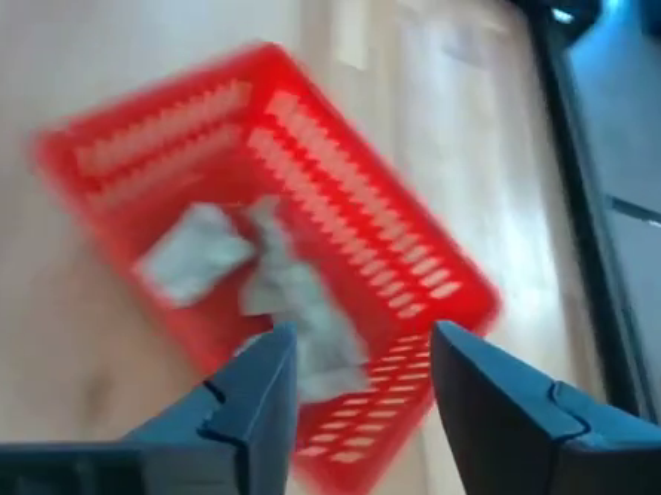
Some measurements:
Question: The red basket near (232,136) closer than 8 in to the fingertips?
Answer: Yes.

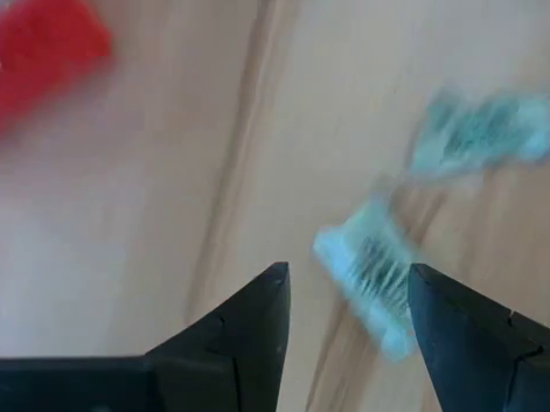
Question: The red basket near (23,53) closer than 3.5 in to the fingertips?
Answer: No.

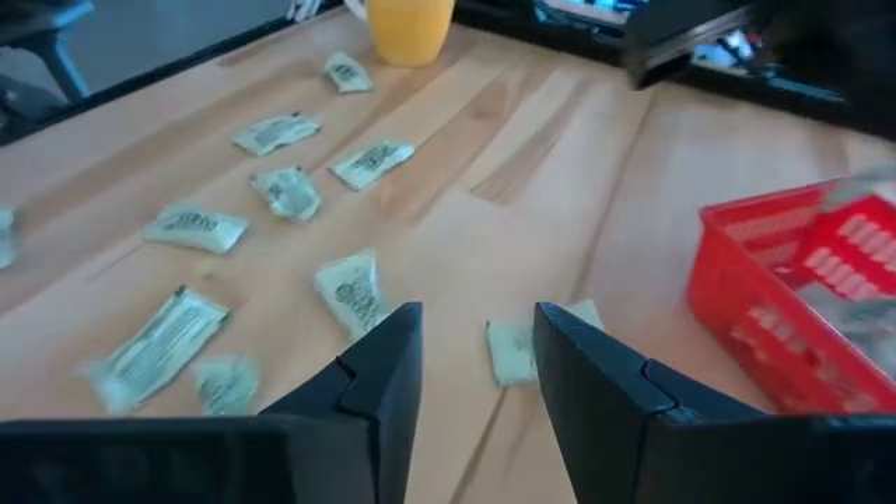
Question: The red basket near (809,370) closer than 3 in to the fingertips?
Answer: No.

